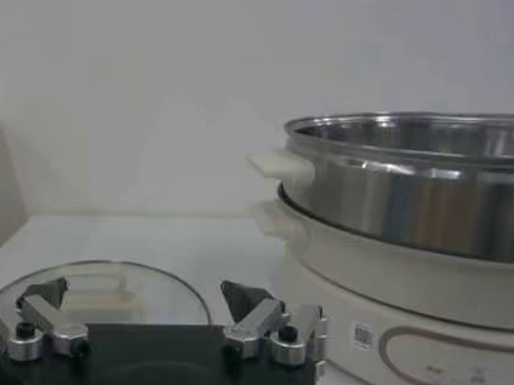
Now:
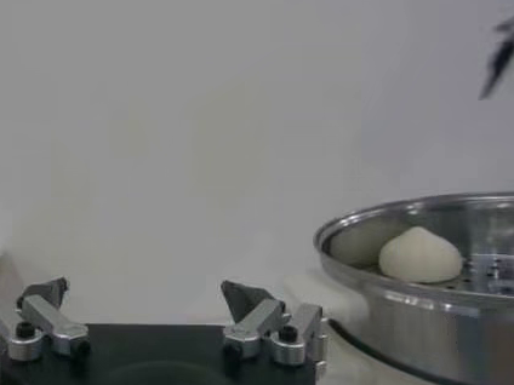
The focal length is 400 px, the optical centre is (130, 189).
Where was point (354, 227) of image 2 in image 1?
[326, 128]
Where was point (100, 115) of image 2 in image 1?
out of view
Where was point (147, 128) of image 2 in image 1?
[151, 16]
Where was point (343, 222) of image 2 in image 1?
[316, 121]
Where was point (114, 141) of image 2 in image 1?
[117, 24]
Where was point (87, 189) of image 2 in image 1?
[83, 70]
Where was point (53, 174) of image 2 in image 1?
[52, 50]
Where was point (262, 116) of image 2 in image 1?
[267, 21]
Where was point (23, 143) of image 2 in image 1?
[26, 12]
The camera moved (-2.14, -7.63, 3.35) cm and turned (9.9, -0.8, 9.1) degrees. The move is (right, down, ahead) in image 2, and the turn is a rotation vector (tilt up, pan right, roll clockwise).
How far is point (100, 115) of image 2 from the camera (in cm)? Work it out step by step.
In image 1: out of view, so can't triangulate
Depth by eye ~ 71.6 cm
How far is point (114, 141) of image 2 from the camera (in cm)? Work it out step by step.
In image 1: (117, 24)
Lens distortion: small
Without the rotation = (117, 24) rotated by (-9.9, 0.8, -9.1) degrees = (104, 103)
Parallax in y = 103 - 141 = -38 px
Pixels from centre = 103 - 189 = -86 px
Depth = (focal length * move down - pixels from centre * move ahead) / parallax = (400 * (-7.63) - (-86) * 3.35) / (-38) = (-3052 - (-288.1)) / (-38) = -2763.9 / (-38) = 72.7 cm
